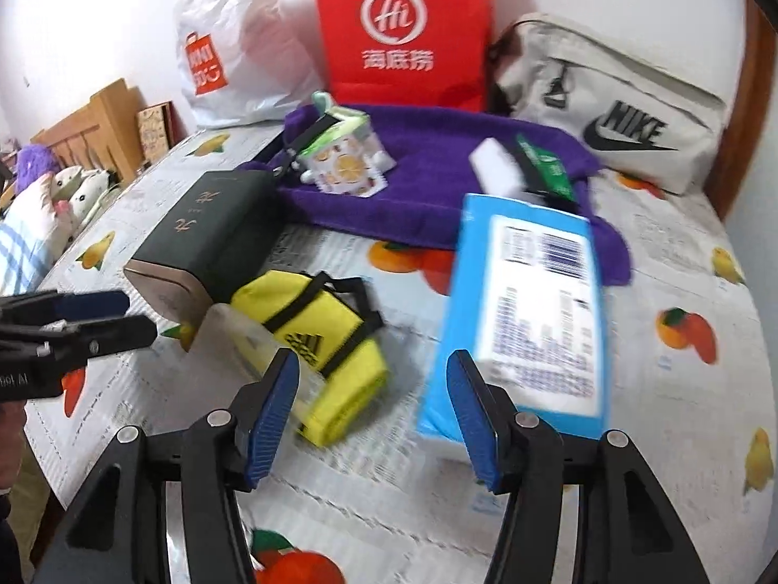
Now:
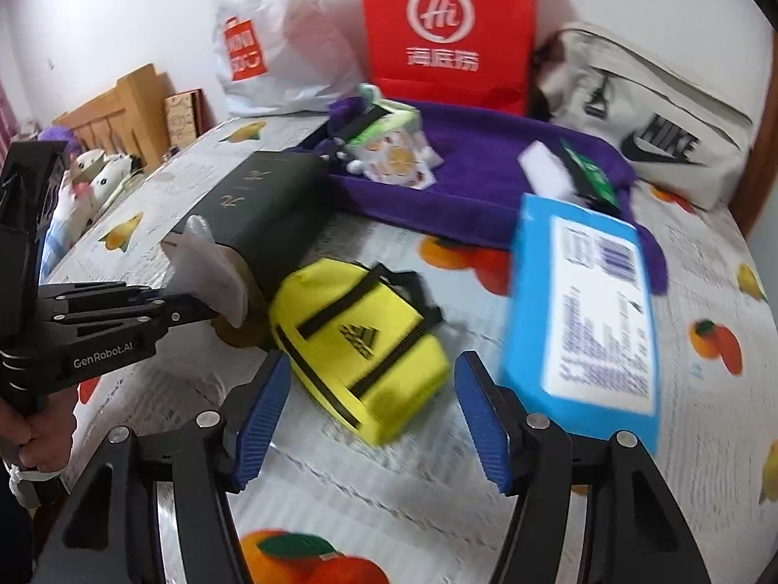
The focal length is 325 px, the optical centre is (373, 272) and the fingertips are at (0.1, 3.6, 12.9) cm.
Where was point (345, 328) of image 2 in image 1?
[291, 336]
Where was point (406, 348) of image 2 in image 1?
[347, 353]
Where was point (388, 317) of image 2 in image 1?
[331, 323]
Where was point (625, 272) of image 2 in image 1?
[571, 268]
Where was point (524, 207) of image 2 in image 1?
[467, 207]
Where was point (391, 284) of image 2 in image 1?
[336, 291]
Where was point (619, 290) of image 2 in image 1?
[562, 288]
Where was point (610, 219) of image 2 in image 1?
[559, 214]
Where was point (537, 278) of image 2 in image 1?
[472, 281]
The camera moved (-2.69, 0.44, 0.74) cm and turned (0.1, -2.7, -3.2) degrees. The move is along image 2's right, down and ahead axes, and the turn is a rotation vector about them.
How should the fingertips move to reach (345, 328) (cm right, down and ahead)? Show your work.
Match in image 1: (291, 336)
Lens distortion: too large to triangulate
Depth ≈ 18.5 cm
Right of the camera = (x − centre x) × depth ÷ focal length = (345 − 373) × 18.5 ÷ 325 = -1.6 cm
Down from the camera = (y − centre y) × depth ÷ focal length = (328 − 272) × 18.5 ÷ 325 = 3.2 cm
From the fingertips = (right, down, depth) − fingertips = (-1.6, 3.2, 18.5) − (0.1, 3.6, 12.9) = (-1.7, -0.4, 5.6) cm
Between the fingers? no
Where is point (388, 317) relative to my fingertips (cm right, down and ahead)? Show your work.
Match in image 1: (331, 323)
Lens distortion: small
With the camera's turn undone = (331, 323) rotated by (-0.1, 2.7, 3.2) degrees = (344, 321)
Disparity in x = 344 − 388 = -44 px
Pixels from centre = 344 − 373 = -29 px
Depth = (focal length × move right − pixels from centre × move ahead) ÷ disparity = (325 × (-2.69) − (-29) × 0.74) ÷ (-44) = (-874.25 − (-21.46)) ÷ (-44) = -852.79 ÷ (-44) = 19.4 cm
Right of the camera = (x − centre x) × depth ÷ focal length = (388 − 373) × 19.4 ÷ 325 = 0.9 cm
Down from the camera = (y − centre y) × depth ÷ focal length = (317 − 272) × 19.4 ÷ 325 = 2.7 cm
From the fingertips = (right, down, depth) − fingertips = (0.9, 2.7, 19.4) − (0.1, 3.6, 12.9) = (0.8, -0.9, 6.5) cm
Between the fingers? no
